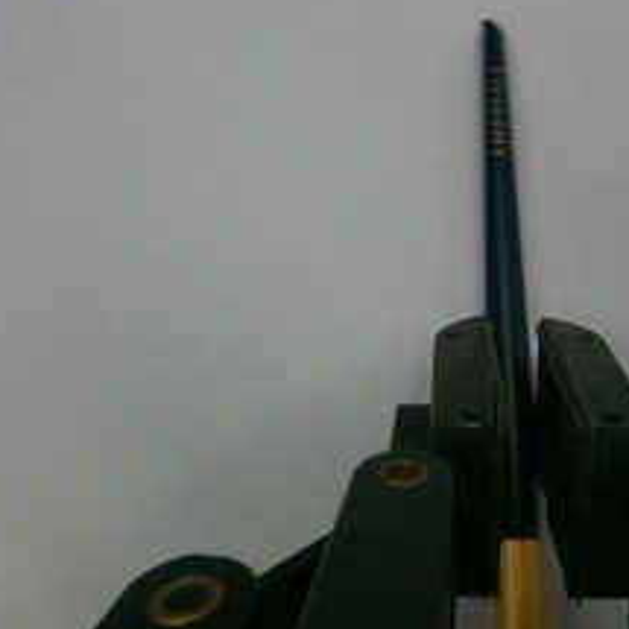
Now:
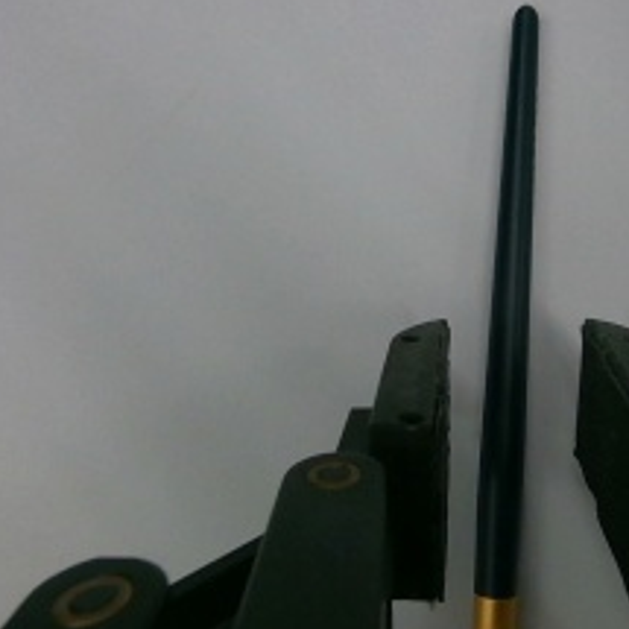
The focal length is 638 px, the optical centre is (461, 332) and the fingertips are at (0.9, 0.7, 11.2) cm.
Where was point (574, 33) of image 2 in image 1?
[537, 47]
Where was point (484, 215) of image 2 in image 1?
[471, 220]
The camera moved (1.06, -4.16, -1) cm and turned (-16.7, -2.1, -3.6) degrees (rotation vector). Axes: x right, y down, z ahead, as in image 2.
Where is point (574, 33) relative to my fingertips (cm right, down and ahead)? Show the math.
In image 1: (537, 47)
Lens distortion: small
Without the rotation = (537, 47) rotated by (16.7, 2.1, 3.6) degrees = (607, -213)
Shift in y = -213 - 33 = -246 px
Pixels from centre = -213 - 332 = -545 px
Depth = (focal length · move down - pixels from centre · move ahead) / shift = (638 · (-4.16) - (-545) · (-1)) / (-246) = (-2654.08 - 545) / (-246) = -3199.08 / (-246) = 13.0 cm
Right of the camera = (x - centre x) · depth / focal length = (574 - 461) · 13.0 / 638 = 2.3 cm
Down from the camera = (y - centre y) · depth / focal length = (33 - 332) · 13.0 / 638 = -6.1 cm
Offset = (right, down, depth) - fingertips = (2.3, -6.1, 13.0) - (0.9, 0.7, 11.2) = (1.4, -6.8, 1.8) cm
Would closing now pinch that exact spot? no
